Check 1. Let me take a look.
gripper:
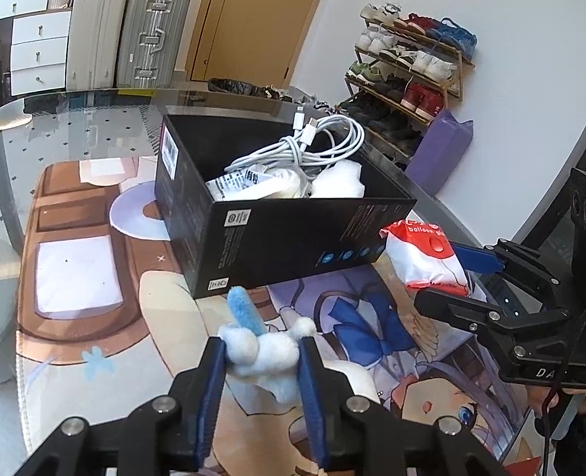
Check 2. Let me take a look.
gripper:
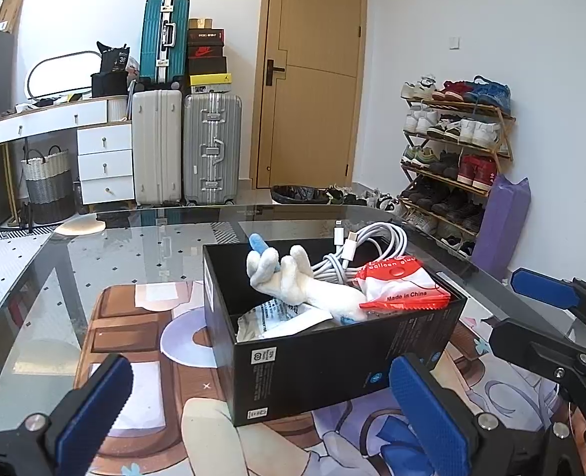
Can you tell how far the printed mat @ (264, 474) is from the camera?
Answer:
13.4 cm
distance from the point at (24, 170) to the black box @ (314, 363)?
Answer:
209.1 cm
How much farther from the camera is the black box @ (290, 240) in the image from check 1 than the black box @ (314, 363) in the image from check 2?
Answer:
2.5 cm
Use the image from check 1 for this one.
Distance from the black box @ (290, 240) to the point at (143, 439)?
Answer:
14.3 cm
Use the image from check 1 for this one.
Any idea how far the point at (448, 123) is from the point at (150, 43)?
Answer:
157.1 cm
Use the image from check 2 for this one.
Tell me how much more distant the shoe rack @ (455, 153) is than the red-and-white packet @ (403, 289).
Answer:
132.1 cm
